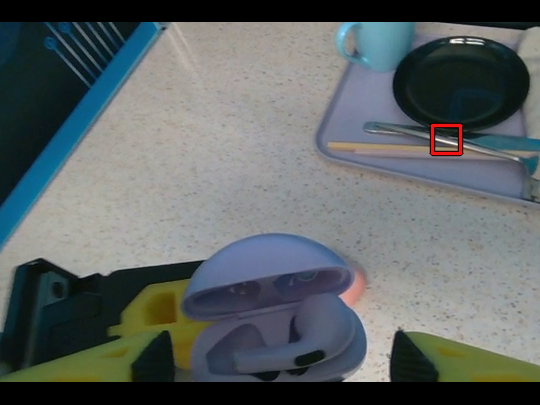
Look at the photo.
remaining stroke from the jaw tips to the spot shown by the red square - 0.36 meters.
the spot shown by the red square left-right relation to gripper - Right.
